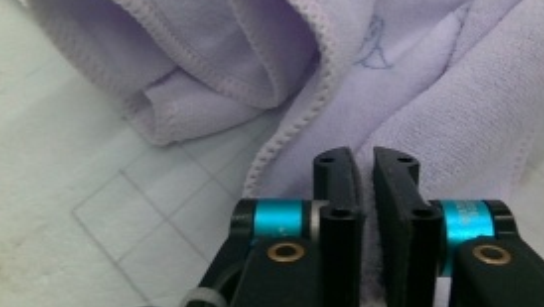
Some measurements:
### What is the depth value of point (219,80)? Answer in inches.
Roughly 5.7 in from the viewpoint.

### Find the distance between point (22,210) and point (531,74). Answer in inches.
They're about 6.2 in apart.

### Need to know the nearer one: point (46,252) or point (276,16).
The nearer one is point (276,16).

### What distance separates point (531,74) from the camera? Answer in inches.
4.3 in or so.

